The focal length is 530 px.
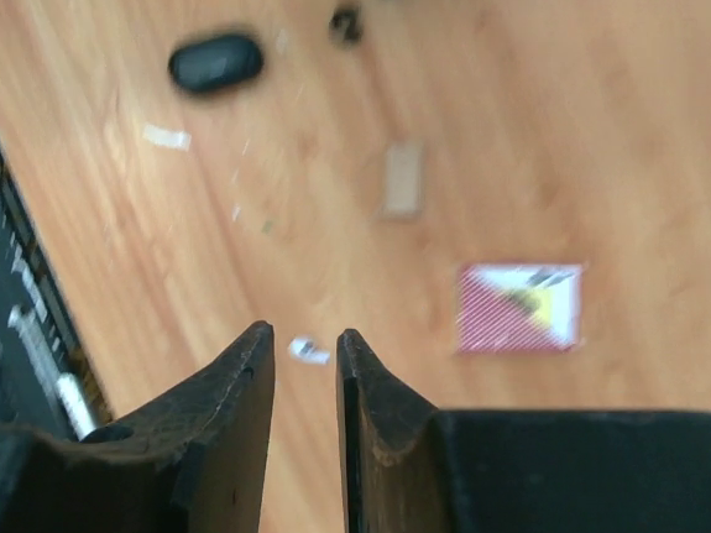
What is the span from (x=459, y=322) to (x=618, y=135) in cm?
19.2

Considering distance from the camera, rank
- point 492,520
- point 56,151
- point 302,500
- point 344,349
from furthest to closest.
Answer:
point 302,500 > point 56,151 > point 344,349 > point 492,520

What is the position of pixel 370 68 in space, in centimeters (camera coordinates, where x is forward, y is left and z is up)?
(38.9, -1.0, 14.4)

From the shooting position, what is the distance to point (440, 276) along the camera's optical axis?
406 millimetres

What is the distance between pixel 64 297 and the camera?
36.9 centimetres

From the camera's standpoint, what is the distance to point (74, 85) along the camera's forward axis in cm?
36.1

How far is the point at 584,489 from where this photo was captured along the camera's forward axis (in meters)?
0.032

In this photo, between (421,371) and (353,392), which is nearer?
(353,392)

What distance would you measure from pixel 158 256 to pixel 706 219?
42.4 centimetres

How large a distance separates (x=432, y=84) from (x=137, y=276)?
257 mm

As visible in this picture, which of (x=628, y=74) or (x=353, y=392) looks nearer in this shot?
(x=353, y=392)

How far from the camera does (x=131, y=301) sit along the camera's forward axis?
1.234 feet

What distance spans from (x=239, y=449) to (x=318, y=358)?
0.301m

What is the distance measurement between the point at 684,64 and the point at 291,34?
0.302 m

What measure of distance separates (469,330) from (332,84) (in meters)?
0.205

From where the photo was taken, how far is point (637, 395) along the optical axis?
435mm

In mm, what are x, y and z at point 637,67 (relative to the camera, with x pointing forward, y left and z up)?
(416, -215, 152)

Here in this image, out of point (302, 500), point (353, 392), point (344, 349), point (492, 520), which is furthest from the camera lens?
point (302, 500)

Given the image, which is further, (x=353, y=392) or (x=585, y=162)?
(x=585, y=162)

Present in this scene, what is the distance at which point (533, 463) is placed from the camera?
0.033 metres

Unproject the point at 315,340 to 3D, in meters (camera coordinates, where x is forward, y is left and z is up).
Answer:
(0.396, 0.030, -0.056)

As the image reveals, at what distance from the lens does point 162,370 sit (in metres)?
0.382

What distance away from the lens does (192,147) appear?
37.5cm
